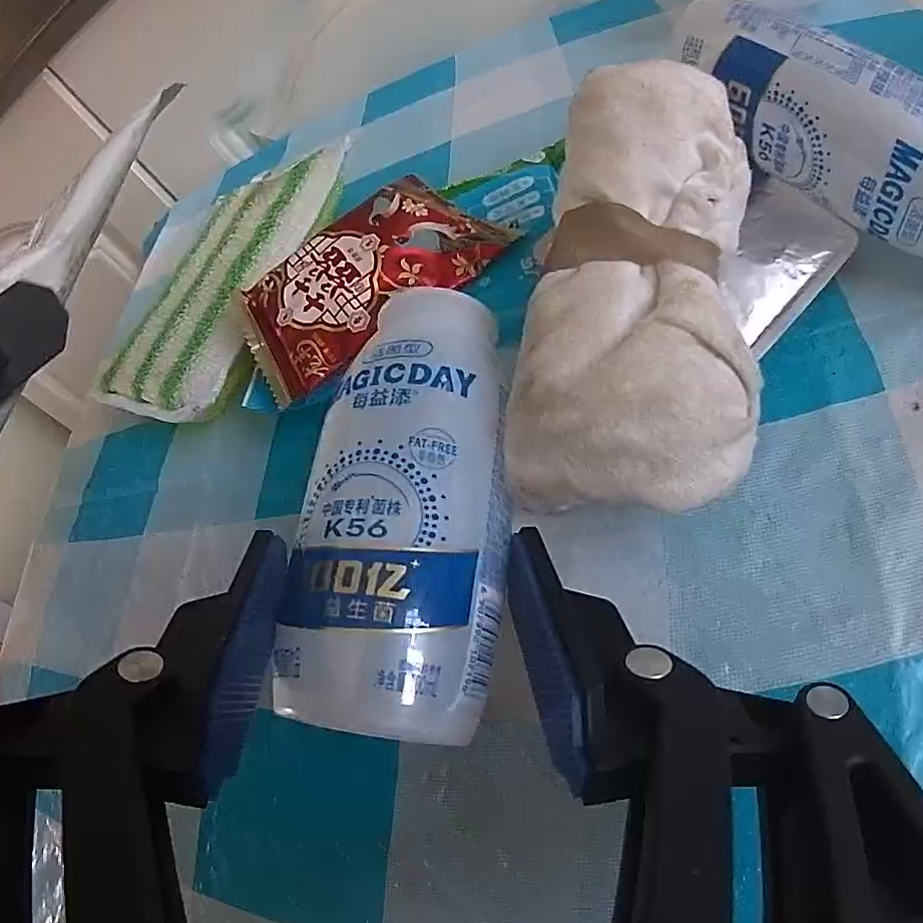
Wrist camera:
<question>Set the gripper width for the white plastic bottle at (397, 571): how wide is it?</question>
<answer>1.5 inches</answer>
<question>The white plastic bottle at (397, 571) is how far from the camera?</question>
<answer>3.8 inches</answer>
